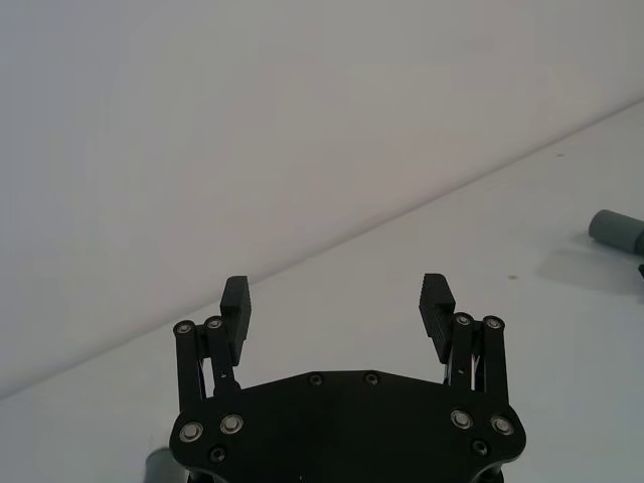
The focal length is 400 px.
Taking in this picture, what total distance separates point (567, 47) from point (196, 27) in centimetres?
43.9

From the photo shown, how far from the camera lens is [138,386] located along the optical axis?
350 millimetres

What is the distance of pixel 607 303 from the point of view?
0.968ft

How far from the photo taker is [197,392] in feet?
0.387

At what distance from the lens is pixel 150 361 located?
0.374 meters

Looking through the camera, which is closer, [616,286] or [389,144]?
[616,286]

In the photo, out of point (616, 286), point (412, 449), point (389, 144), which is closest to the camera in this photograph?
point (412, 449)

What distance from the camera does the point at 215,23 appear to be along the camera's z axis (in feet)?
1.018

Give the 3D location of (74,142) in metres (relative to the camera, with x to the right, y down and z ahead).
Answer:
(-0.192, -0.079, 0.307)

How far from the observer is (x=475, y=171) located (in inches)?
19.99

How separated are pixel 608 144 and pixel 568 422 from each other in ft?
1.338

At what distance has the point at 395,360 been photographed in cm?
29.8

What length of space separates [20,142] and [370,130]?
0.305 m

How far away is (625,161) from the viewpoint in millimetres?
448

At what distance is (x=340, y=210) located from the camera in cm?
44.5

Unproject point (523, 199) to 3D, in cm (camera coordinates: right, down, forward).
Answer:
(22.7, -4.9, 44.1)

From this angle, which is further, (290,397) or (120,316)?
(120,316)

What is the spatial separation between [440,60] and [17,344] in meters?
0.499

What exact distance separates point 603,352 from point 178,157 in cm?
35.7

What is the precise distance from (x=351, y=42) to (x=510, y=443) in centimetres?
35.8

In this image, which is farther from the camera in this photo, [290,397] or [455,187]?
[455,187]

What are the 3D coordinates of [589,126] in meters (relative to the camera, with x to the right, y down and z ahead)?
(0.378, -0.165, 0.553)

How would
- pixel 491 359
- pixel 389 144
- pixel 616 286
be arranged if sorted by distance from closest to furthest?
pixel 491 359
pixel 616 286
pixel 389 144
